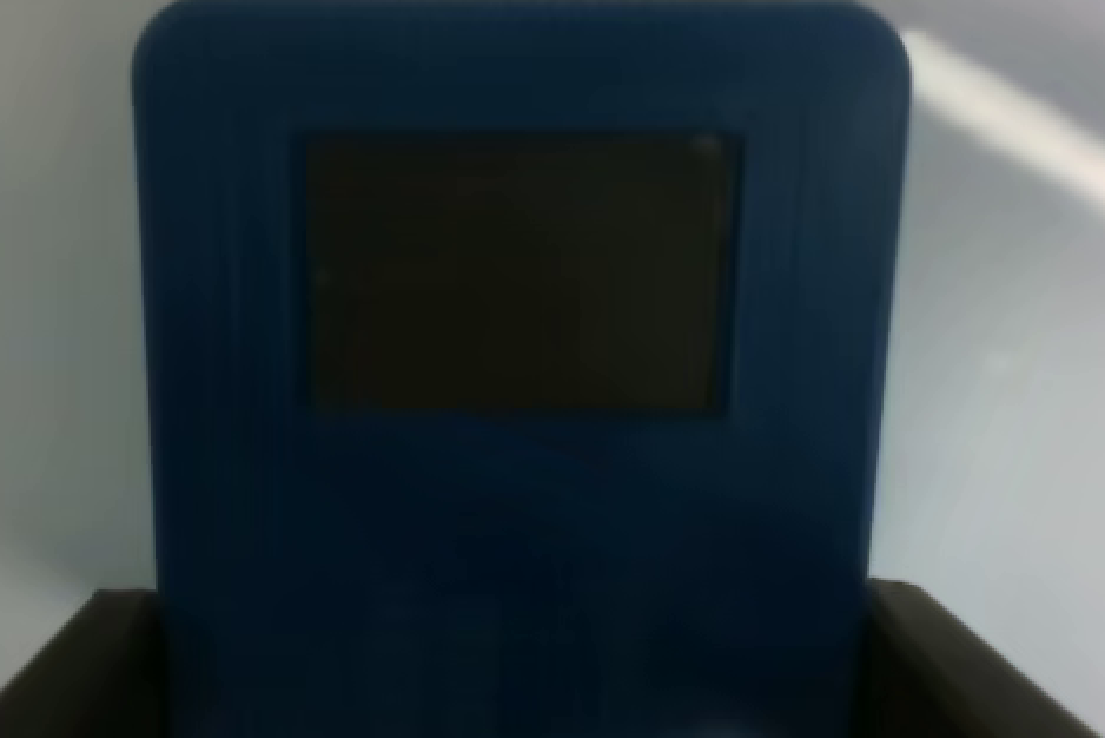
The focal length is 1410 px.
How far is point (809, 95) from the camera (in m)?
0.098
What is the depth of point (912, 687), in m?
0.102
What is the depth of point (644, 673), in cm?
10.7
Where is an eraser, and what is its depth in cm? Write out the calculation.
Location: (514, 512)
Endpoints: (151, 449), (875, 449)
Size in pixels = 875 − 151 = 724 px
Physical size ≈ 5.3 cm
Distance = focal length × physical size / size in pixels = 1410 × 5.3 / 724 = 10.3 cm
